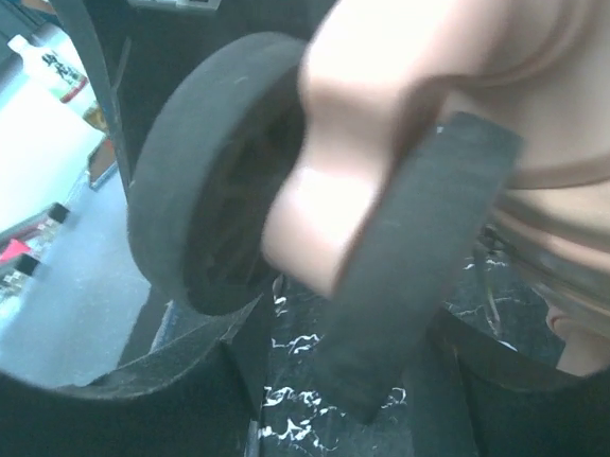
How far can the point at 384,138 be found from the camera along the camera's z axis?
67mm

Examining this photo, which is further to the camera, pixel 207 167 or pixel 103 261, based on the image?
pixel 103 261

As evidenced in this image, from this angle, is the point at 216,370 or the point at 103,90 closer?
the point at 216,370

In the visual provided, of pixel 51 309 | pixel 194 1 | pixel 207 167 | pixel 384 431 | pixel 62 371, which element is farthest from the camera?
pixel 51 309

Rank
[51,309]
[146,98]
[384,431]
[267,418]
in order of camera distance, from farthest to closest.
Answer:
[51,309], [267,418], [384,431], [146,98]

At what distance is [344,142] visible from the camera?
7.0 centimetres

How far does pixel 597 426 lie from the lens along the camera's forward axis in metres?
0.038

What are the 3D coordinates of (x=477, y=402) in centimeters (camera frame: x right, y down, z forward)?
(2.4, 2.4, 6.1)

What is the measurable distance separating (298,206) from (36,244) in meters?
0.933

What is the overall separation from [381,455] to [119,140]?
0.664ft

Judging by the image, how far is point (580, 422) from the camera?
4.1 centimetres

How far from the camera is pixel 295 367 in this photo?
0.311m

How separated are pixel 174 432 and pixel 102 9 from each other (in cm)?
17.7

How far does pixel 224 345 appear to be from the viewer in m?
0.091

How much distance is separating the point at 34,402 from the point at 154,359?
4.7cm

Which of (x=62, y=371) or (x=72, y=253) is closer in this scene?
(x=62, y=371)

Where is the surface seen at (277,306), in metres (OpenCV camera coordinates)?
(-0.021, 0.061, 0.359)

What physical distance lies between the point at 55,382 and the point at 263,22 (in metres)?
0.473

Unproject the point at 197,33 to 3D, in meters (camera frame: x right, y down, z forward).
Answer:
(-0.046, -0.084, 0.203)

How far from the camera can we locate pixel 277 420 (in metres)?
0.295

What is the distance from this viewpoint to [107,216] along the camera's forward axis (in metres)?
0.717

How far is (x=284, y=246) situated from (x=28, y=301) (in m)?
0.770

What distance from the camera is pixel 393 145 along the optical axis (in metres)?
0.067
